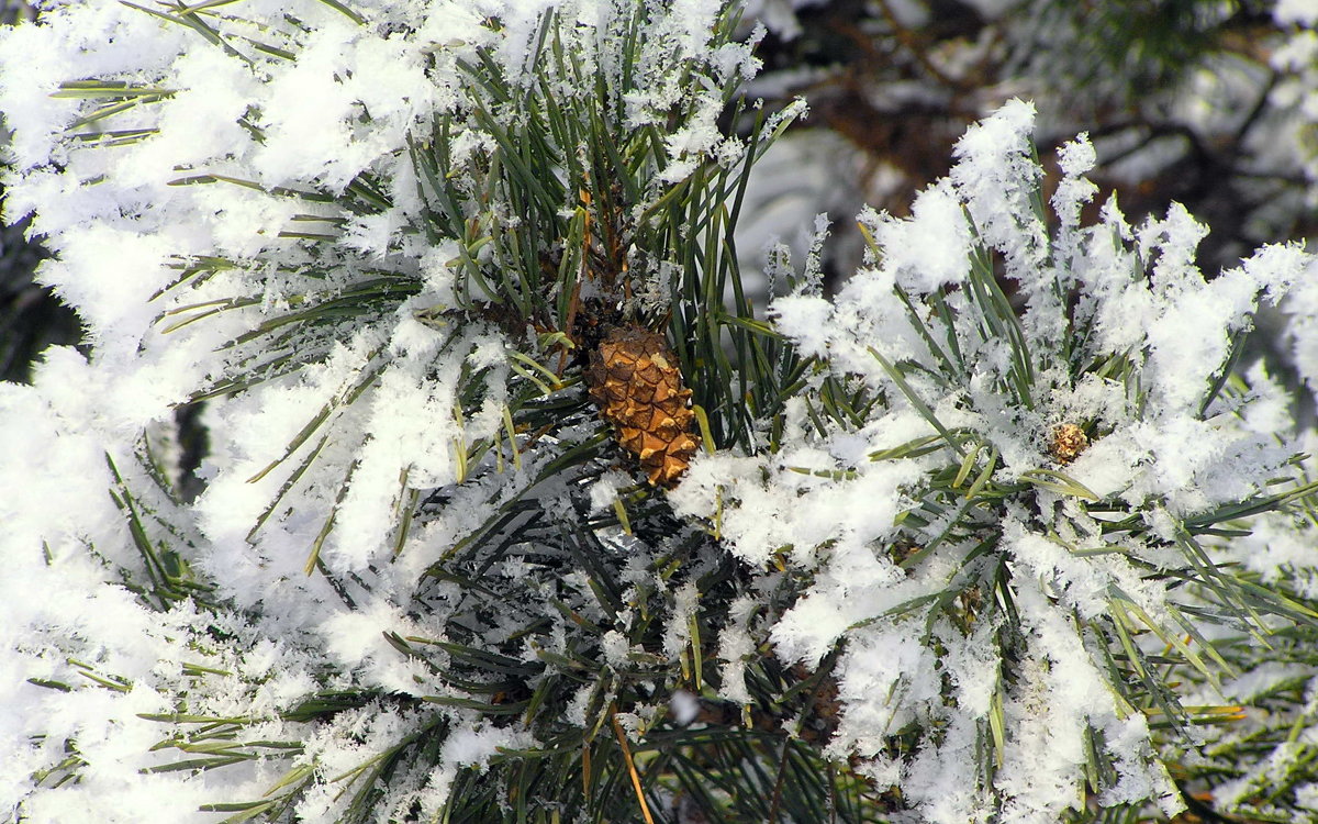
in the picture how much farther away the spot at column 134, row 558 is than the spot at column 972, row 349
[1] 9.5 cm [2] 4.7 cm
2
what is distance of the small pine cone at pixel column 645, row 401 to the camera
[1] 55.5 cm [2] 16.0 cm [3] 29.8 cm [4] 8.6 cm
3
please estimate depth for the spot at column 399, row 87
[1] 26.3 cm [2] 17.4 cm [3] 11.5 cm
1
